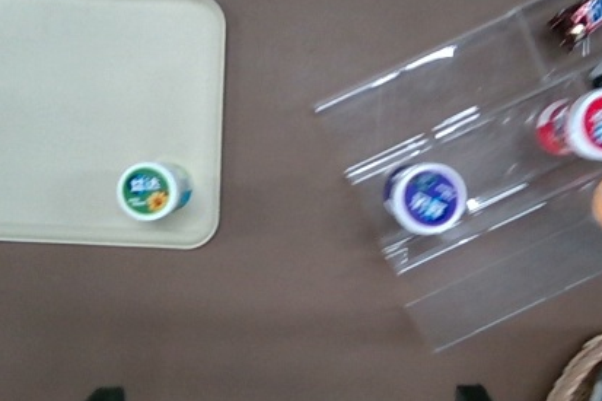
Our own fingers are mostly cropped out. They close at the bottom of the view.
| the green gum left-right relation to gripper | left |
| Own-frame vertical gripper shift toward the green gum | up |
